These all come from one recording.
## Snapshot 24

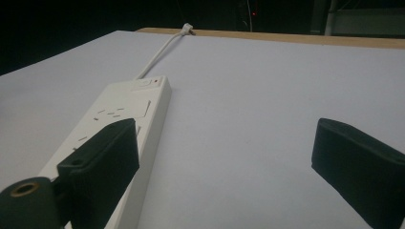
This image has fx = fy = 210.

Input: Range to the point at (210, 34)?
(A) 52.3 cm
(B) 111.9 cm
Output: A
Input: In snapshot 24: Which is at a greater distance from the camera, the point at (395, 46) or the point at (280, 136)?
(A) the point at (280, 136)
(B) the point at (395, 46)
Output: B
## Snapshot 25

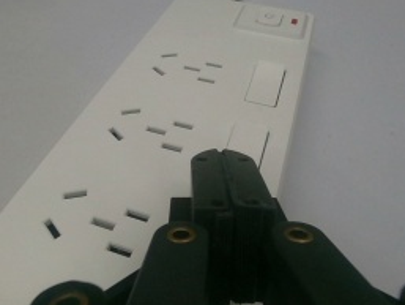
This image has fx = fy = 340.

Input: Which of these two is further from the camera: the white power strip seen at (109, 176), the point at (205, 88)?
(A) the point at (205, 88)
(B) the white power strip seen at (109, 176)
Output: A
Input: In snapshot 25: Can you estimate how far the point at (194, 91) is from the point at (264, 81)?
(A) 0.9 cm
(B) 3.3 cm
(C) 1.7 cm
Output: B
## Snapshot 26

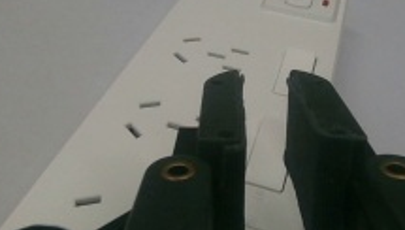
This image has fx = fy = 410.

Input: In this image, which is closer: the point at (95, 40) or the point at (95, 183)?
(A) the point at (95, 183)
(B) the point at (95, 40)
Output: A
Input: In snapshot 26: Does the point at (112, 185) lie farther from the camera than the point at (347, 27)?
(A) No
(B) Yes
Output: A
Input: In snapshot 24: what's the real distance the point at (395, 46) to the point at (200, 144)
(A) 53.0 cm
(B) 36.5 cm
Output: B
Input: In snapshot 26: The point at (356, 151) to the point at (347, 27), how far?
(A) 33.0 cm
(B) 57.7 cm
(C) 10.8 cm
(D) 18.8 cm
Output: D
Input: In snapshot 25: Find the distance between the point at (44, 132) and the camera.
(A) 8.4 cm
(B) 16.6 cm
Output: B
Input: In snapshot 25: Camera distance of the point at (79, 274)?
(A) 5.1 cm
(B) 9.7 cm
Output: B
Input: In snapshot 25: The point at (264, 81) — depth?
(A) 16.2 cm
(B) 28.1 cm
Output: A
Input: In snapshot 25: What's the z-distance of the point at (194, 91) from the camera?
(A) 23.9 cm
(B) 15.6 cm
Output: B
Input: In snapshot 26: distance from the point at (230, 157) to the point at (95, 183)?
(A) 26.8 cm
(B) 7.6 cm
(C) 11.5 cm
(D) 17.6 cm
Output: B
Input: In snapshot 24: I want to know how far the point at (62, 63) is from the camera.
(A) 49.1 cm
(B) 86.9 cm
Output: A
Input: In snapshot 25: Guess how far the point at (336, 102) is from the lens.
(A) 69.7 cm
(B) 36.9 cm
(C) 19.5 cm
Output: C
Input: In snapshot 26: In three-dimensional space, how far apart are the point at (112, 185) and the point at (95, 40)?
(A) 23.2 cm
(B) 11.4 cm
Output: B
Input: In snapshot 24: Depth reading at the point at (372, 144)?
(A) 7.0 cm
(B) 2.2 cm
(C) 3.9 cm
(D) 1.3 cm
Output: A
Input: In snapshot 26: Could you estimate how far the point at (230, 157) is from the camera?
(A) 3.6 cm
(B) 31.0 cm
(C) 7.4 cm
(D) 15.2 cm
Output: C
